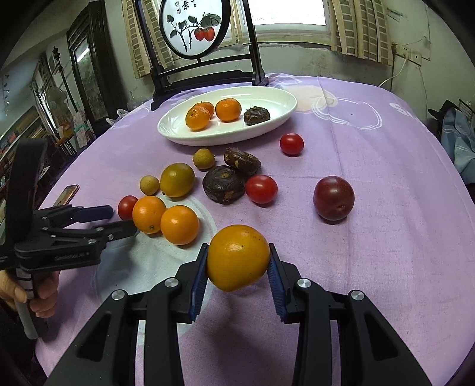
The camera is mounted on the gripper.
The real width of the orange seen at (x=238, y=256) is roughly 36 mm.
